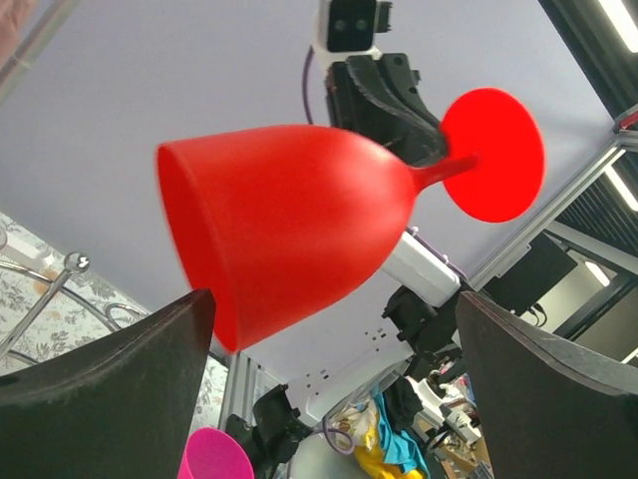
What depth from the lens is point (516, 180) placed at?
225 mm

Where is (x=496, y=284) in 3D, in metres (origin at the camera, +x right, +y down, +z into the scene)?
(0.472, 0.120, 1.106)

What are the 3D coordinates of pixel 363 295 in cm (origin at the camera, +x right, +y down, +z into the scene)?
(10.1, 12.7, 96.0)

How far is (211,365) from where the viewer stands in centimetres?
85.5

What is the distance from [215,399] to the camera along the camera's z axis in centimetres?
78.5

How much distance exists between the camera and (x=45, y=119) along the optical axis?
0.792 m

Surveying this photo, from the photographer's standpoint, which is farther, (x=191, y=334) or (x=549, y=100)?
(x=549, y=100)

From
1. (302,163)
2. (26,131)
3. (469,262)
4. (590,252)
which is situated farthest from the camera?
(590,252)

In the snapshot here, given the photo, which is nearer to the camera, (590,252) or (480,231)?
(480,231)

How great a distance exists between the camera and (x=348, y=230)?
150mm

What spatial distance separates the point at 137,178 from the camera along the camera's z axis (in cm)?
83.6

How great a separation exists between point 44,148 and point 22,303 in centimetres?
32.0

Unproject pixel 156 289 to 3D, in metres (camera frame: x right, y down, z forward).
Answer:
(-0.337, 0.105, 0.907)

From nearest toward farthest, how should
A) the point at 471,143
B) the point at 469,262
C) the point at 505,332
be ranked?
the point at 505,332, the point at 471,143, the point at 469,262

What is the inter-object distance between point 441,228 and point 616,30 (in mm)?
2462

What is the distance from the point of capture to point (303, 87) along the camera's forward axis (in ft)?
2.624

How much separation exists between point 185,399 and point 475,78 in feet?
2.826

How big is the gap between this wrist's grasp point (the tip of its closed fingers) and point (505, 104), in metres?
0.147

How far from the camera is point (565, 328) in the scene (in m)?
4.579

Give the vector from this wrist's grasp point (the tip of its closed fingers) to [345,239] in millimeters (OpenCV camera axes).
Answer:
(3, -20, 0)

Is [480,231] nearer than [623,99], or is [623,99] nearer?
[480,231]

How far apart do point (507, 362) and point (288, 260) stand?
0.071 m

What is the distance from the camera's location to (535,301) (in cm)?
107.3

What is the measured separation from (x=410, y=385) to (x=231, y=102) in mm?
802

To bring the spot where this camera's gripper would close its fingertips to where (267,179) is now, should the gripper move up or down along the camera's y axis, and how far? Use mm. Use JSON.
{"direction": "up", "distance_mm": 40}

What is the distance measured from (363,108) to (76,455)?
11.29 inches

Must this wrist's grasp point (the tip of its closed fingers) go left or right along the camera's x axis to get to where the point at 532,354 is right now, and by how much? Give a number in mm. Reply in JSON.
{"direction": "right", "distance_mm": 39}
